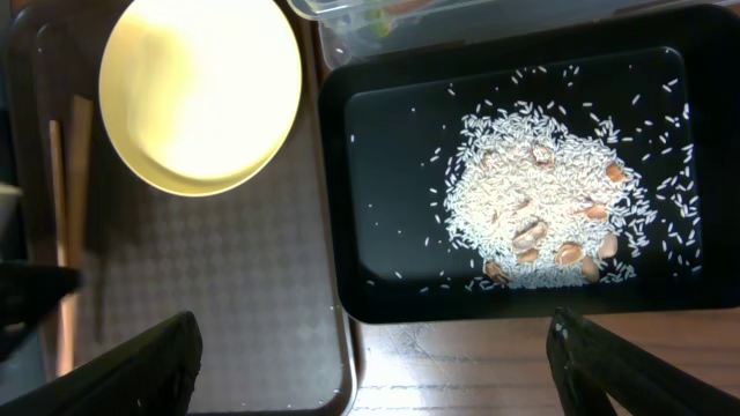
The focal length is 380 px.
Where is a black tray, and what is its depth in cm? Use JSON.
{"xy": [368, 87], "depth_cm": 29.5}
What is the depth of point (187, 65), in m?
0.33
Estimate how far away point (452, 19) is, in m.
0.24
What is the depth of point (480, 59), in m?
0.27
